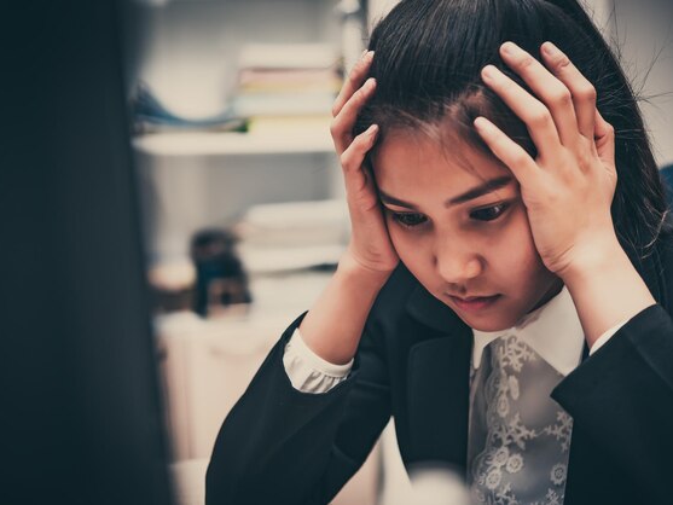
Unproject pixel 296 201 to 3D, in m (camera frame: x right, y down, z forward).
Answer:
(-0.13, -0.17, 1.96)

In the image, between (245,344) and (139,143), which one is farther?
(245,344)

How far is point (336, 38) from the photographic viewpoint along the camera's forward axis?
5.91 feet

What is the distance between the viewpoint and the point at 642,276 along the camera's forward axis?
0.67 m

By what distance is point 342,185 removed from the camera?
1.81 meters

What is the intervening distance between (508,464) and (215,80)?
1466mm

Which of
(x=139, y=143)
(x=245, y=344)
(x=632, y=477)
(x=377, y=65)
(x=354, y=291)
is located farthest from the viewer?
(x=245, y=344)

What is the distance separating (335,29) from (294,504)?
1.46 meters

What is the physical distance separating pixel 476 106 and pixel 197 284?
1246 millimetres

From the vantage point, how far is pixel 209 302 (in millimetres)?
1663

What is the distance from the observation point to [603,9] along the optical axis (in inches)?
39.6

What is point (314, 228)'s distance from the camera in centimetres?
173

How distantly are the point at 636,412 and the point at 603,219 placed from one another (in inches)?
7.3

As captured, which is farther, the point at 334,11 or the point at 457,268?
the point at 334,11

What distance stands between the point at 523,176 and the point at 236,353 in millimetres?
1189

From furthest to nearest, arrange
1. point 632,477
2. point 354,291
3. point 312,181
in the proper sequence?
1. point 312,181
2. point 354,291
3. point 632,477

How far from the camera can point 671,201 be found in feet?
2.69

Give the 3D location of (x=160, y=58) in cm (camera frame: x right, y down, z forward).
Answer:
(-53, -58, 179)

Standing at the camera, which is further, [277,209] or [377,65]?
[277,209]

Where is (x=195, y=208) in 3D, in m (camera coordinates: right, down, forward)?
(-0.44, -0.14, 1.86)

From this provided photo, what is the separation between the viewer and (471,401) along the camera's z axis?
32.9 inches

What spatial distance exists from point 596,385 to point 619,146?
0.32 meters

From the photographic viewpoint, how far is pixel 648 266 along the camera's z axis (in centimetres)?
68
